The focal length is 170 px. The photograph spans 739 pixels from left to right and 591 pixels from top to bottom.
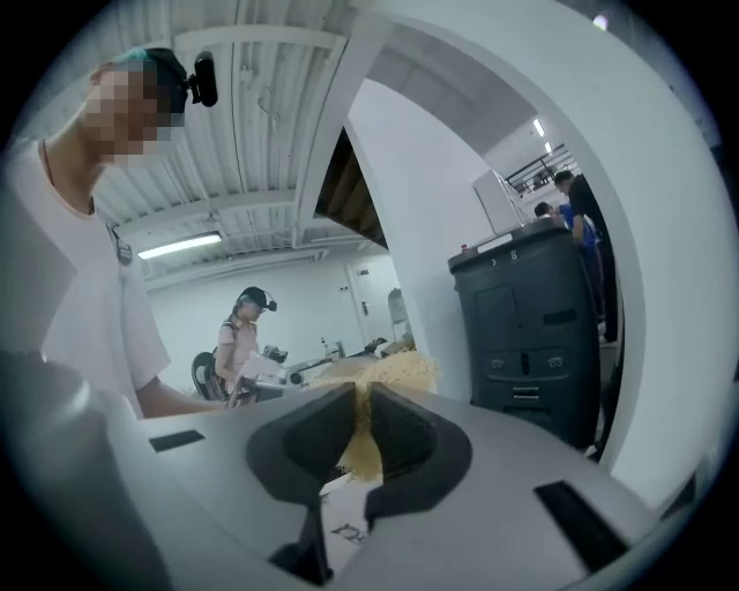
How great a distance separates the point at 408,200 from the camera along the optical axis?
960 mm

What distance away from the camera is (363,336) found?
370.0 centimetres

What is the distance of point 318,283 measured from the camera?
3.52 metres

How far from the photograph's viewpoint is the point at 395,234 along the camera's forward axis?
2.865 feet

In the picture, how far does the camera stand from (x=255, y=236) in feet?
8.26

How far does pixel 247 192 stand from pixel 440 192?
6.834 feet

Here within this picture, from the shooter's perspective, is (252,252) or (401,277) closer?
(401,277)

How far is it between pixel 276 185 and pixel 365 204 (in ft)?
3.78

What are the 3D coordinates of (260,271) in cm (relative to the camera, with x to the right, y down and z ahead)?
(-205.4, -51.8, 309.6)

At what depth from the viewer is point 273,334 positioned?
3.00 m

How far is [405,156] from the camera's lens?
3.506 ft

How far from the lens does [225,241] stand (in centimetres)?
232.0

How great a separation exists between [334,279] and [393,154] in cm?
286.2

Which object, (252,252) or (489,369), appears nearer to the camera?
(489,369)

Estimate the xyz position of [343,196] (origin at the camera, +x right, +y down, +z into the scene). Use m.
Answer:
(-0.279, -1.305, 2.043)

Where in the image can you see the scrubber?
(394, 371)

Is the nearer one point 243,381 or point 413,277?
point 243,381

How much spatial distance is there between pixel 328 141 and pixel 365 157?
59.0 centimetres
